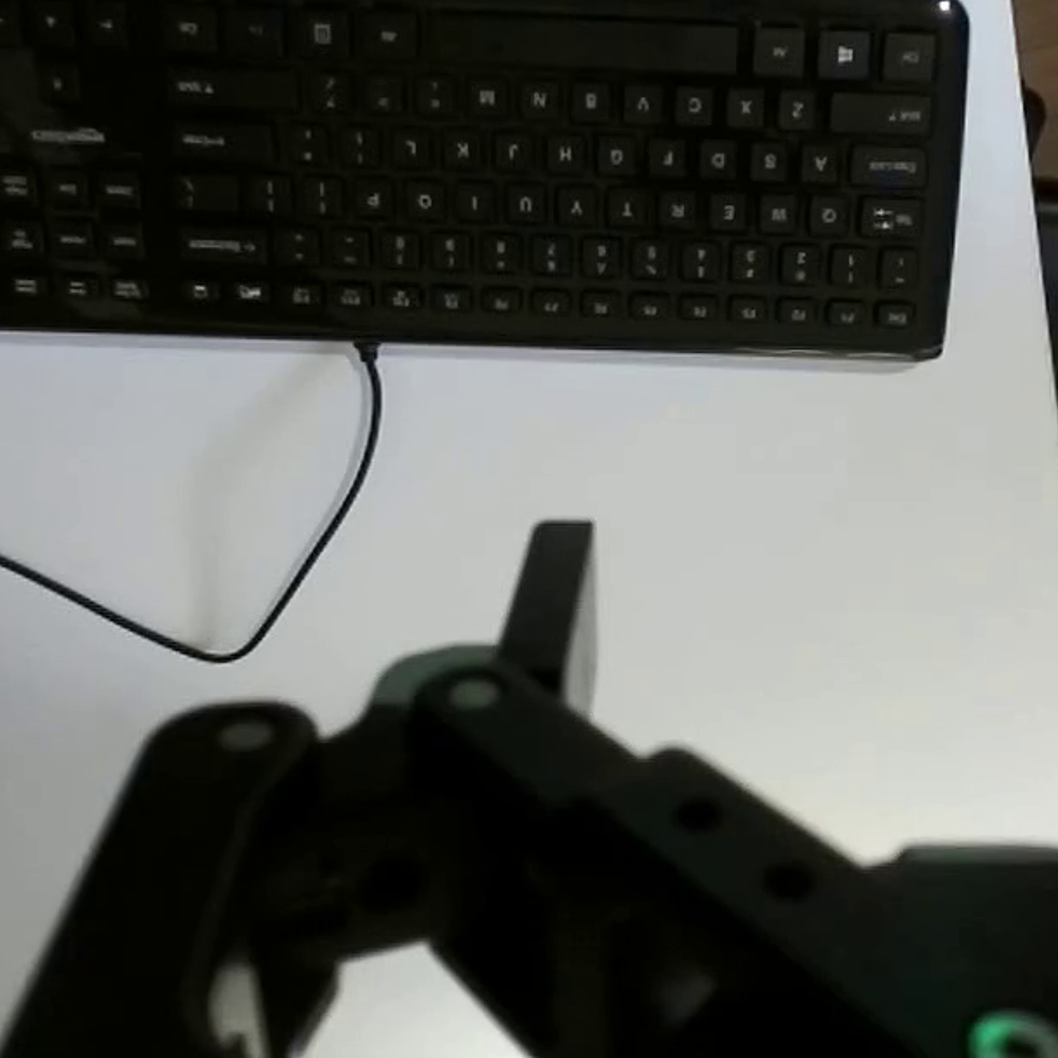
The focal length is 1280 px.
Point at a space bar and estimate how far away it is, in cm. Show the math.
Position in the image: (475, 37)
Endpoints: (432, 38), (738, 49)
Size in pixels = √((738 - 432)² + (49 - 38)²) = 306 px
Actual size ≈ 11.1 cm
Distance = focal length × actual size / size in pixels = 1280 × 11.1 / 306 = 46.4 cm
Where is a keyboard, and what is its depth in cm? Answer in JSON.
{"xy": [73, 141], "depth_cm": 47.1}
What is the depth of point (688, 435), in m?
0.529
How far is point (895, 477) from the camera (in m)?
0.536
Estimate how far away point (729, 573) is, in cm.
55.1
